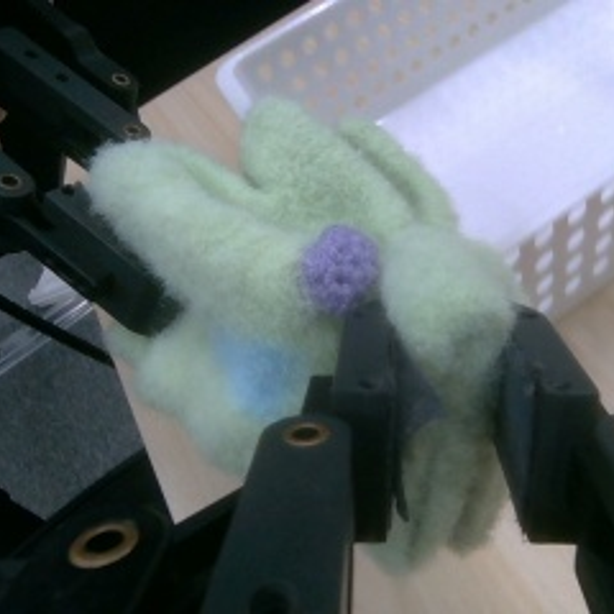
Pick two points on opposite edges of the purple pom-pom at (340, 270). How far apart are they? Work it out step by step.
True size ≈ 1.2 cm
Edge pixels: (313, 246), (365, 292)
Apparent size = √((365 − 313)² + (292 − 246)²) = 69 px
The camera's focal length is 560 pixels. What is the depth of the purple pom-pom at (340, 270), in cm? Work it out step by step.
Depth = focal length × true size ÷ apparent size = 560 × 1.2 ÷ 69 = 9.7 cm
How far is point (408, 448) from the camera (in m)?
0.091
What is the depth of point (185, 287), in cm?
10.0
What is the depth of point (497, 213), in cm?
30.1
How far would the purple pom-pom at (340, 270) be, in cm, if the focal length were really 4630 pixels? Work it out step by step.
Depth = focal length × true size ÷ apparent size = 4630 × 1.2 ÷ 69 = 80.5 cm
